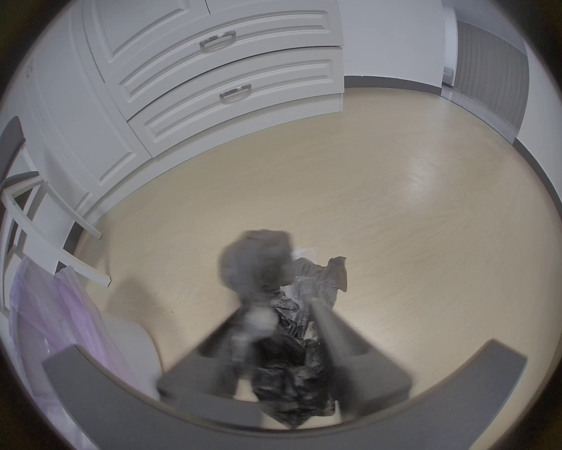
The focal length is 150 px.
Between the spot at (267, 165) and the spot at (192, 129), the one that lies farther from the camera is the spot at (192, 129).
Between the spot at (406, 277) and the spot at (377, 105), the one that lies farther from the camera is the spot at (377, 105).
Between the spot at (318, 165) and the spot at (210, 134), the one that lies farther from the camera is the spot at (210, 134).
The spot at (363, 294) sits 0.174 m from the camera.
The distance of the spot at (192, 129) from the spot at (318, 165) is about 0.470 m.
